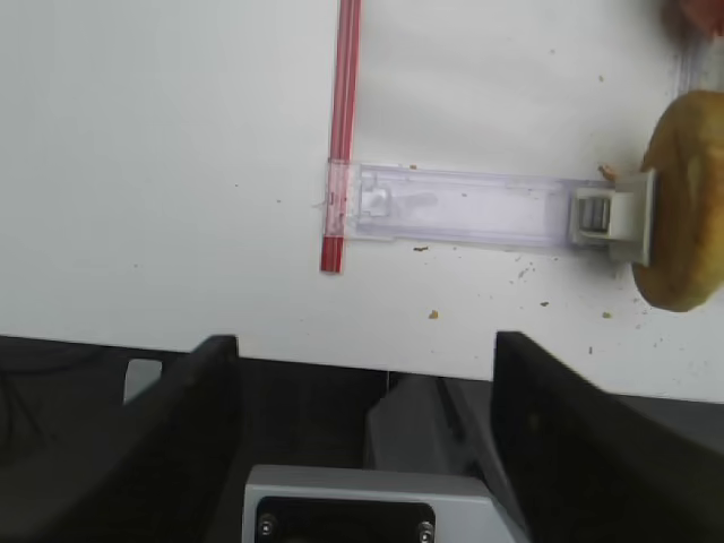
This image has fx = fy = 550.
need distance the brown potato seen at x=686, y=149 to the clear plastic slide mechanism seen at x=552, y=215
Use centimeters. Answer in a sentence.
The brown potato seen at x=686, y=149 and the clear plastic slide mechanism seen at x=552, y=215 are 7.6cm apart.
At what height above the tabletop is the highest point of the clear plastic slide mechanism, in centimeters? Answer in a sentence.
Measured up from the tabletop, the highest point of the clear plastic slide mechanism is at 5.2cm.
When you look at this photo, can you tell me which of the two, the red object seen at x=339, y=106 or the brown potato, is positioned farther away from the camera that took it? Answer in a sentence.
Out of the red object seen at x=339, y=106 and the brown potato, the one further from the camera is the red object.
